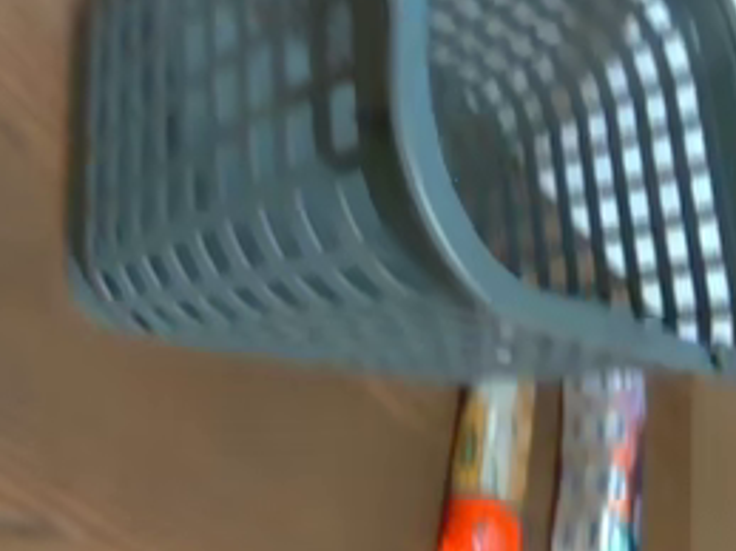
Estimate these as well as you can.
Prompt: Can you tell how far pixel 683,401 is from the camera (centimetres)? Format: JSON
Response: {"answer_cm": 118.1}

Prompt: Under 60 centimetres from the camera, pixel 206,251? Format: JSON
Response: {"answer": true}

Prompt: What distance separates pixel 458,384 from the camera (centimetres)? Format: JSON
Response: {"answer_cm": 78.8}

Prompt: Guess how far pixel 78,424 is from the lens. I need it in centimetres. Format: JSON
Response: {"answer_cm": 49.2}

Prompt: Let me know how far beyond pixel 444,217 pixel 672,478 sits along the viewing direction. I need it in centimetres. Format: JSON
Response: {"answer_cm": 79.5}

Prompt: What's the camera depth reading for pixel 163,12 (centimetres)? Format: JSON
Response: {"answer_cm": 45.7}

